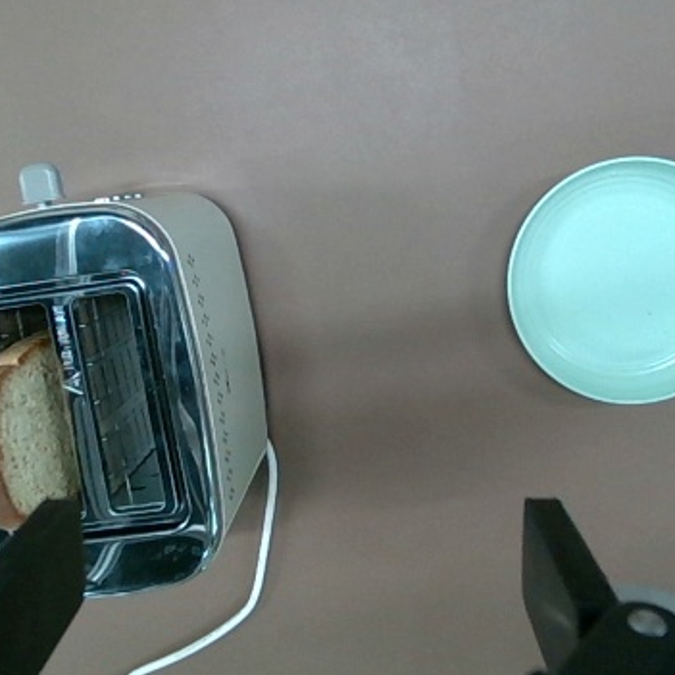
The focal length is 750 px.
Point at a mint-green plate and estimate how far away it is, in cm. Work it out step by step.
Location: (637, 266)
Opposite edges: (634, 158), (634, 402)
Apparent span = 402 − 158 = 244 px
Actual span ≈ 19.8 cm
Distance = focal length × actual span / apparent span = 750 × 19.8 / 244 = 60.9 cm
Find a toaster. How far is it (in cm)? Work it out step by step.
Location: (131, 279)
Opposite edges: (81, 202), (145, 587)
Apparent span = √((145 − 81)² + (587 − 202)²) = 390 px
Actual span ≈ 24.4 cm
Distance = focal length × actual span / apparent span = 750 × 24.4 / 390 = 46.9 cm
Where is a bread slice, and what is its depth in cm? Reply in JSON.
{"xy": [16, 429], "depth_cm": 43.4}
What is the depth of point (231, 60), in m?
0.611
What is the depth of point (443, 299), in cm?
62.1
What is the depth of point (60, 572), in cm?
13.8
